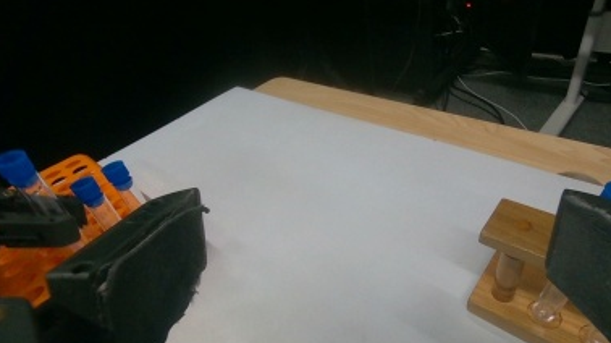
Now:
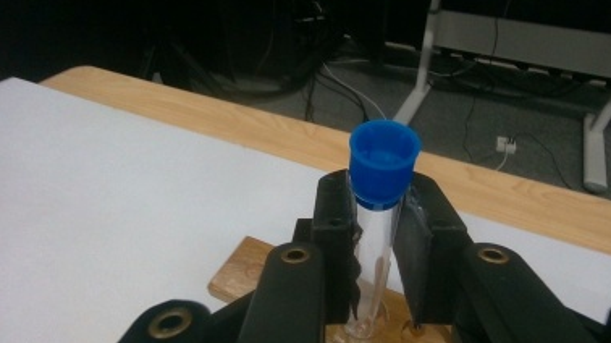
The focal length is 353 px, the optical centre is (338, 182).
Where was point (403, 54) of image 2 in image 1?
[549, 64]
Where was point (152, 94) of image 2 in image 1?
[337, 98]
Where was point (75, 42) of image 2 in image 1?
[250, 64]
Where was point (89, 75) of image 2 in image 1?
[285, 84]
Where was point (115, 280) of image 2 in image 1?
[346, 240]
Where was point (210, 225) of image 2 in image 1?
[418, 204]
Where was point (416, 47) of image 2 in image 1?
[565, 56]
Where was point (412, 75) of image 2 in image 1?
[561, 86]
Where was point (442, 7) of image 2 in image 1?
[607, 8]
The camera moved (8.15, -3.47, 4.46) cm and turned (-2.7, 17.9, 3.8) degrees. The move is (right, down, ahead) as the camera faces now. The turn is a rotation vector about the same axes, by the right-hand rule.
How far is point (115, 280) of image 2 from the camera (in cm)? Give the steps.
Same point in image 1: (346, 240)
Lens distortion: small
Without the rotation = (346, 240) rotated by (2.7, -17.9, -3.8) degrees = (237, 228)
Disparity in x = 237 - 115 = 122 px
Pixels from centre = 237 - 338 = -101 px
Depth = (focal length · move right - pixels from centre · move ahead) / disparity = (353 · 8.15 - (-101) · 4.46) / 122 = (2876.95 - (-450.46)) / 122 = 3327.41 / 122 = 27.3 cm
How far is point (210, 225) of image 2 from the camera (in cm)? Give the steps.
Same point in image 1: (418, 204)
Lens distortion: small
Without the rotation = (418, 204) rotated by (2.7, -17.9, -3.8) degrees = (307, 185)
Disparity in x = 307 - 210 = 97 px
Pixels from centre = 307 - 338 = -31 px
Depth = (focal length · move right - pixels from centre · move ahead) / disparity = (353 · 8.15 - (-31) · 4.46) / 97 = (2876.95 - (-138.26)) / 97 = 3015.21 / 97 = 31.1 cm
